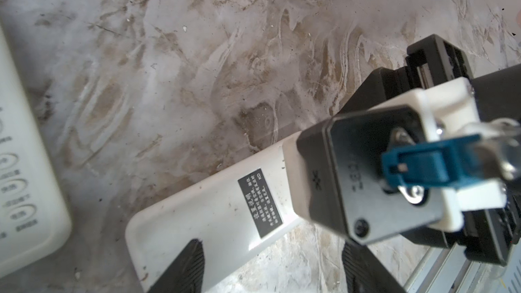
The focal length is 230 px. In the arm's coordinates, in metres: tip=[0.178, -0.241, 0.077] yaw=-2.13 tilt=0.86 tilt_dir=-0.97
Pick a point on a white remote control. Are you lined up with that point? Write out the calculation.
White remote control: pixel (11, 222)
Going straight down, the gripper lands at: (234, 236)
Error right in the picture: about -0.101 m
Error up in the picture: about 0.012 m
Picture right, in the arm's axes = (cos(yaw), sin(yaw)) = (cos(-2.13), sin(-2.13)) = (-0.531, -0.848)
Picture up, in the arm's axes = (-sin(yaw), cos(yaw)) = (0.848, -0.531)
Move = error right * picture right + error up * picture up = -0.101 * (-0.531, -0.848) + 0.012 * (0.848, -0.531) = (0.064, 0.079) m
Goal = tip + move = (0.178, -0.241) + (0.064, 0.079) = (0.242, -0.162) m
Length of the move = sqrt(0.064^2 + 0.079^2) = 0.102 m
Lined up (within 0.02 m)? 0.102 >= 0.02, so no
